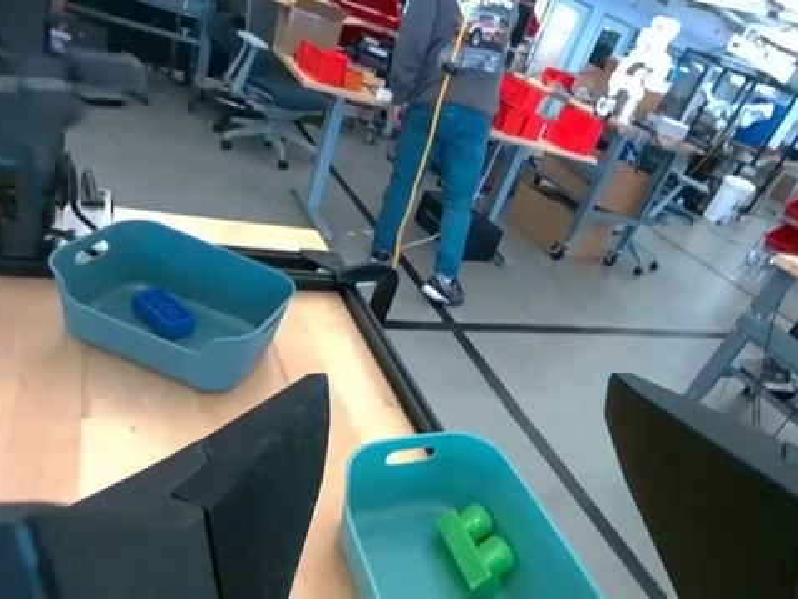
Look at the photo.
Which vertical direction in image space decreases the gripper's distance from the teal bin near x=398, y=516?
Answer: down
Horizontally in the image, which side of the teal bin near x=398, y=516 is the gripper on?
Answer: right
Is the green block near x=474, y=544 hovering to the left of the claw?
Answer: no
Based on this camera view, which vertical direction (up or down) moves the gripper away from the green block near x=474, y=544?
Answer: up
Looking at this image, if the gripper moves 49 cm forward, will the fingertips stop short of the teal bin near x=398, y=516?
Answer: no
